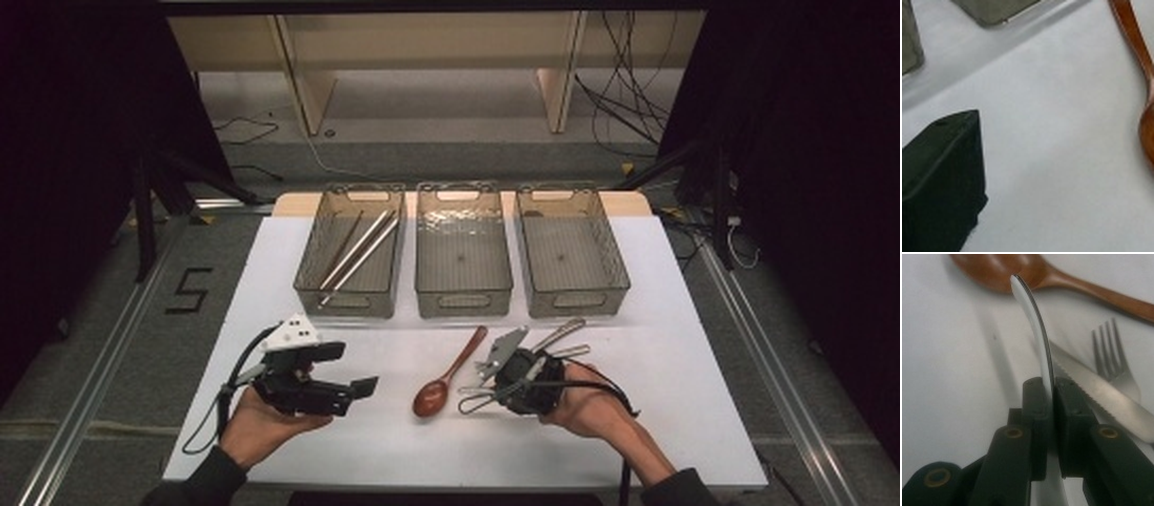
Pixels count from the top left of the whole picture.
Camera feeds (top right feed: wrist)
Operator: What is the depth value of the point at 940,112?
A: 24.2 centimetres
B: 41.9 centimetres
C: 13.9 centimetres
Robot: A
Operator: camera to the point at 1106,76 longer than camera to the point at 1020,236?
A: Yes
B: No
Robot: A
Operator: I want the depth gap: how far behind the point at 1108,250 is the point at 1090,36?
A: 7.6 centimetres
B: 14.4 centimetres
Robot: A
Operator: Does the gap between the lens and the point at 1039,133 exceed 12 centimetres?
A: No
B: Yes
Robot: B
Operator: From the camera, how far is the point at 928,155?
A: 8.1 centimetres
B: 4.9 centimetres
Robot: A
Operator: Could you tell me how far apart the point at 928,155 and the point at 1090,36 really are?
A: 33.5 centimetres
B: 21.7 centimetres
C: 14.1 centimetres
Robot: B
